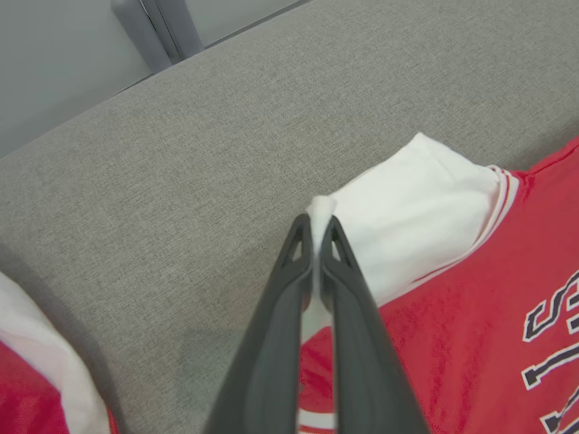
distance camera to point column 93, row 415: 16 cm
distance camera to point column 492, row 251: 19 cm
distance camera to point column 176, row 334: 18 cm
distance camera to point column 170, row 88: 24 cm
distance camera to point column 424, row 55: 25 cm
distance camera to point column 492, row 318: 18 cm
